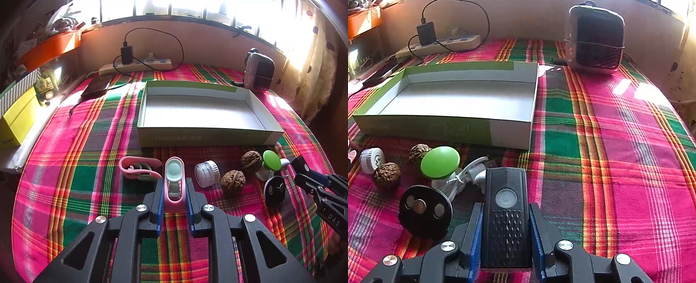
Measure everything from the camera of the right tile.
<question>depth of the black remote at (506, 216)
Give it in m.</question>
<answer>0.098m.</answer>
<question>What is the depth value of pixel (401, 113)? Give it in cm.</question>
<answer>24.4cm.</answer>
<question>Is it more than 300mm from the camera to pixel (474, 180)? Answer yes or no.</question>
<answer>No.</answer>
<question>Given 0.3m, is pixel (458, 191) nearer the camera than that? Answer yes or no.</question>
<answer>Yes.</answer>
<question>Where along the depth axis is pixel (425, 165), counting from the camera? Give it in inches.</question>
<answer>5.5in.</answer>
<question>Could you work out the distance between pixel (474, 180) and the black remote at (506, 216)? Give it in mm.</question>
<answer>58mm.</answer>
